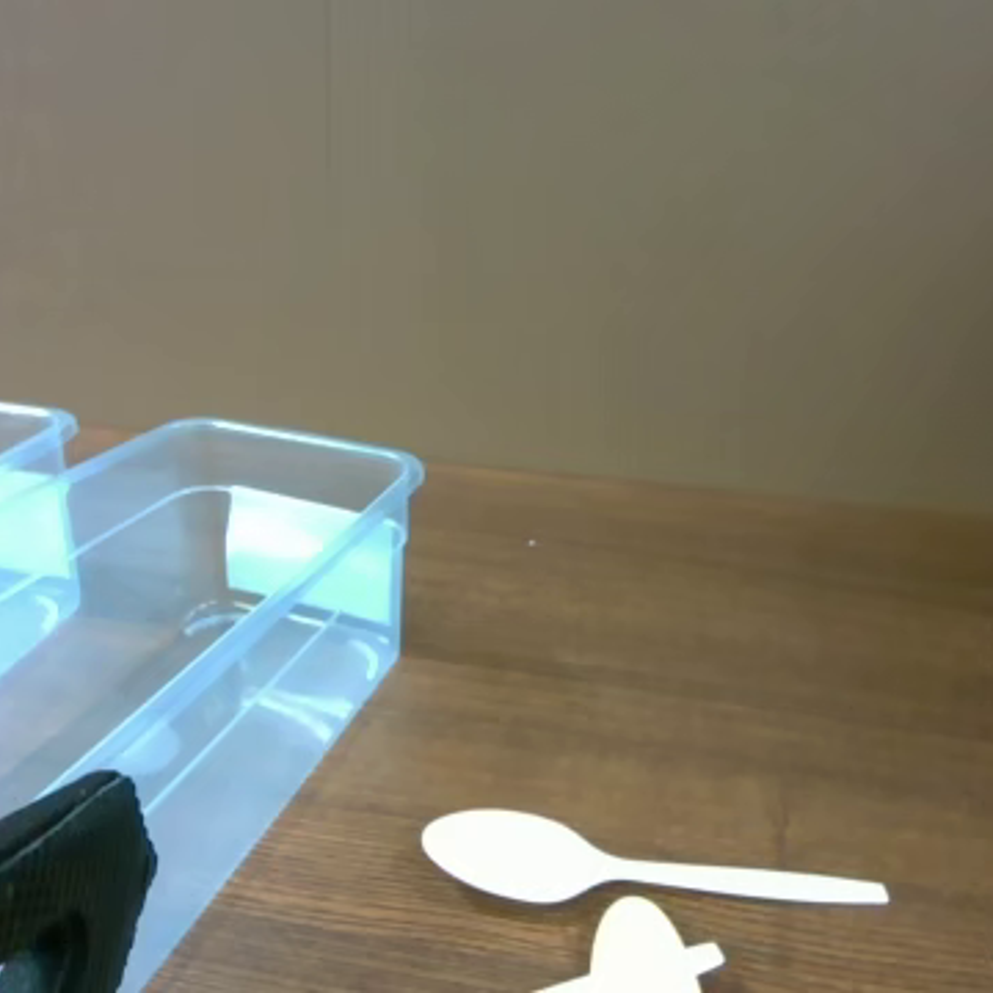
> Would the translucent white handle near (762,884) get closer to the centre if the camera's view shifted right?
yes
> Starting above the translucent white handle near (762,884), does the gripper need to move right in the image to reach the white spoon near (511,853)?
no
